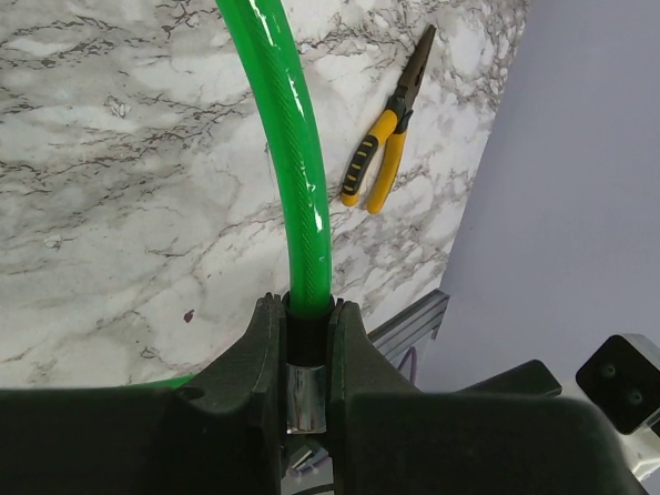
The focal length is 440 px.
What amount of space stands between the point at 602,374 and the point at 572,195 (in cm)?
37.3

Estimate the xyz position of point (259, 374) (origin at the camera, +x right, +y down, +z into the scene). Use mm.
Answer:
(-14, 24, 83)

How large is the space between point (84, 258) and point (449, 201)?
0.454 m

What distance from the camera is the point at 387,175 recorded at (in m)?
0.389

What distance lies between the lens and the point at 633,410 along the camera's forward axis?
0.225 meters

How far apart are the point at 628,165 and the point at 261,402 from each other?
0.582m

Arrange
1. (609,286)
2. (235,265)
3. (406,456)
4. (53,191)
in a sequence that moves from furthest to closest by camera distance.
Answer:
(609,286) > (235,265) > (53,191) > (406,456)

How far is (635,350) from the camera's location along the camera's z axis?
229mm

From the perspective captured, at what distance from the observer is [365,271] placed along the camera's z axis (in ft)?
1.515

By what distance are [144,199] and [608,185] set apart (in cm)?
52.9

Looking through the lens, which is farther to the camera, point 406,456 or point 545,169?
point 545,169

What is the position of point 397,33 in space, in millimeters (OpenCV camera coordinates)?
(52, -165, 337)

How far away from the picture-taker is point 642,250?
0.515 metres

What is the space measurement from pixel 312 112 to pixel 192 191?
6.44 inches

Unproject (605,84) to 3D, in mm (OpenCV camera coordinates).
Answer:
(321, -189, 501)

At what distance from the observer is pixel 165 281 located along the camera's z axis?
262mm

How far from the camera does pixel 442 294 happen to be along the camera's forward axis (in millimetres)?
699

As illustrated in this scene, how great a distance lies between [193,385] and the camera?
7.6 cm

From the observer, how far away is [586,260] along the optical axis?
55.7cm

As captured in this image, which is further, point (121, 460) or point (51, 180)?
point (51, 180)

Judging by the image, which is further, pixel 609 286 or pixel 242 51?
pixel 609 286

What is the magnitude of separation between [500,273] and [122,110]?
1.860 ft

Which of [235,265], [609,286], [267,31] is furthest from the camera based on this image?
[609,286]
